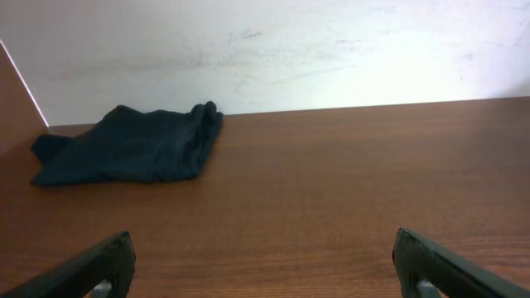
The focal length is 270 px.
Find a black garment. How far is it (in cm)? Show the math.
Location: (141, 147)
Edge pixels: (32, 147), (214, 140)
Apparent size = sqrt((214 - 32)^2 + (147 - 140)^2) = 182 px
True size ≈ 32.1 cm
Depth = focal length * true size / apparent size = 270 * 32.1 / 182 = 47.6 cm
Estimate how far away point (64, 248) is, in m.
0.327
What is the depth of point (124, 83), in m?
0.604
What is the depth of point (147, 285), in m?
0.276
